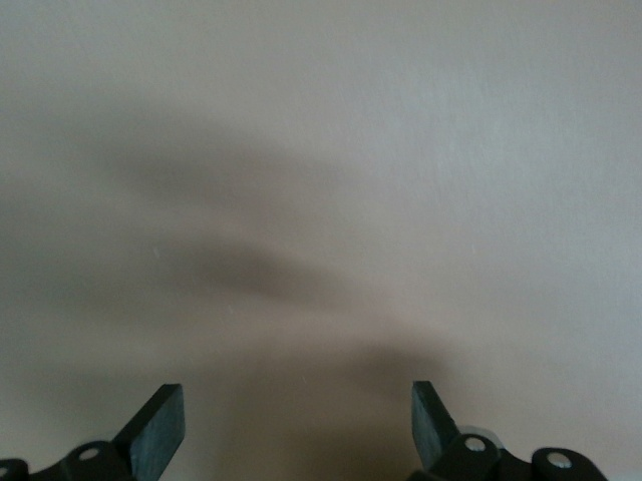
(1) Would you say point (165, 95) sits under 17 inches away from the camera? Answer yes or no.
Solution: yes
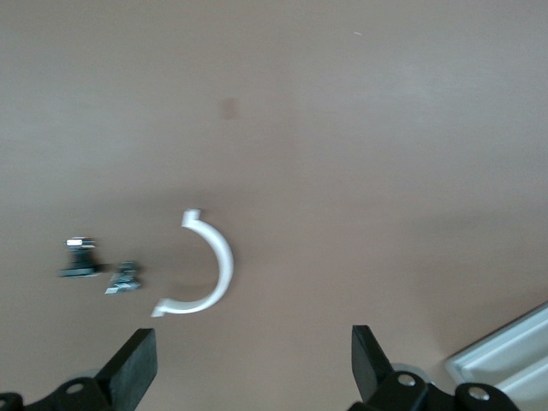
(2) Would you say point (55, 373) sits under 40 inches away from the camera? Answer yes or no.
Solution: yes
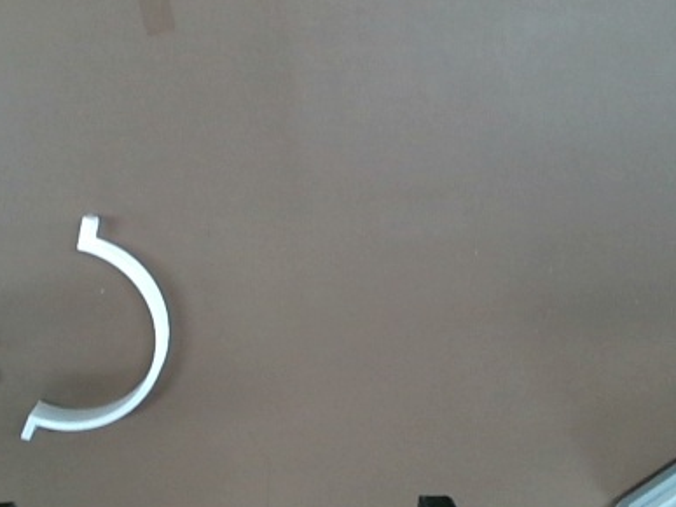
(3) Would you say point (371, 158) sits under 40 inches away from the camera? Answer yes or no.
Solution: yes
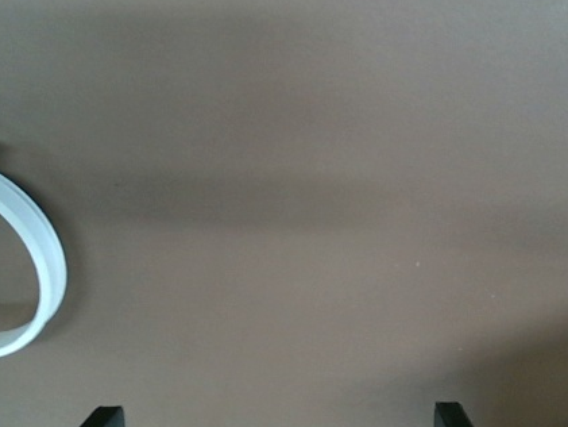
(4) Would you say point (126, 126) sits under 7 inches away from the camera? Answer yes or no.
Solution: no
